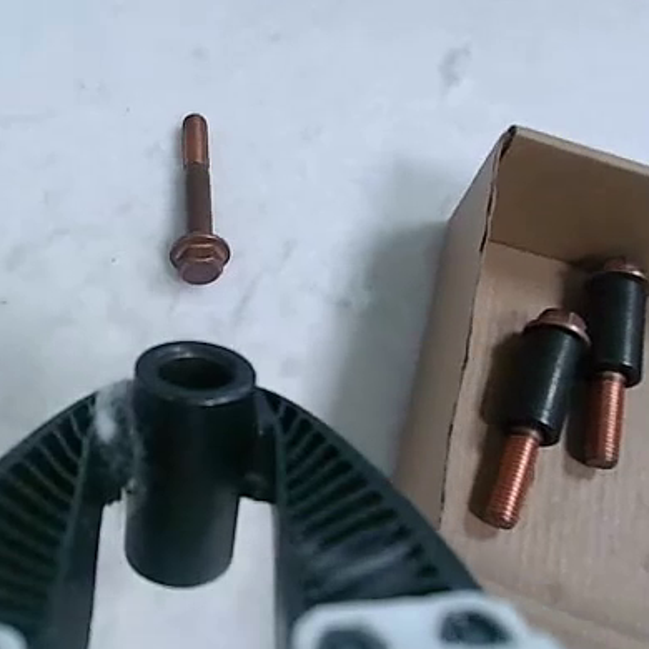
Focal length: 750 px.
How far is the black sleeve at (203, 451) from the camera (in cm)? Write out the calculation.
True size ≈ 4.1 cm
Edge pixels: (197, 584), (208, 343)
Size in pixels = √((208 - 197)² + (584 - 343)²) = 241 px
Depth = focal length · true size / size in pixels = 750 · 4.1 / 241 = 12.8 cm
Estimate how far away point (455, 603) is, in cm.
8.1
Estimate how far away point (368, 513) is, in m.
0.098
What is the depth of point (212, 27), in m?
0.341
